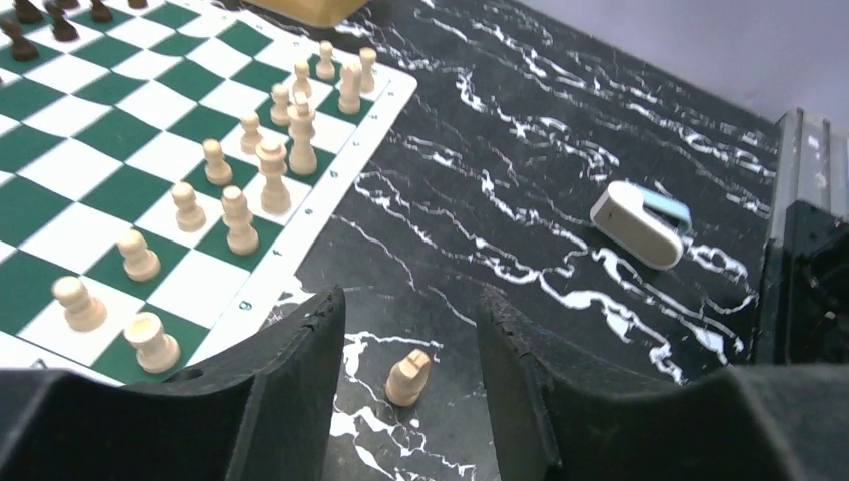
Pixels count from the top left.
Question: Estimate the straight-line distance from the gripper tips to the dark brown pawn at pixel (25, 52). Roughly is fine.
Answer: Close to 35 centimeters.

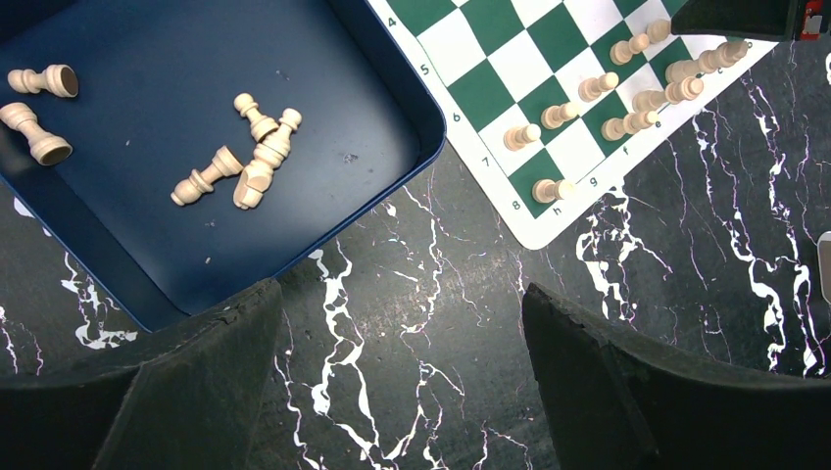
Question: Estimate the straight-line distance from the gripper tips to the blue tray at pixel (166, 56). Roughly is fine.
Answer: Close to 21 centimeters.

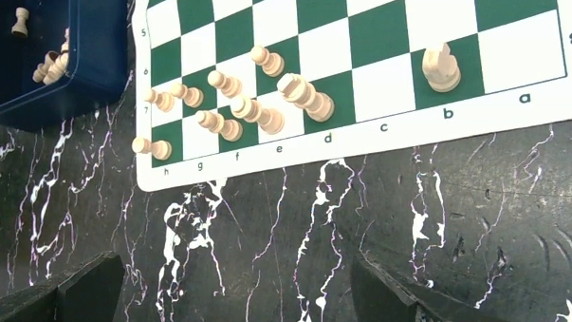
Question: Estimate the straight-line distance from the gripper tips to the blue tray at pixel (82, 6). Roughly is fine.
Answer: Close to 32 centimeters.

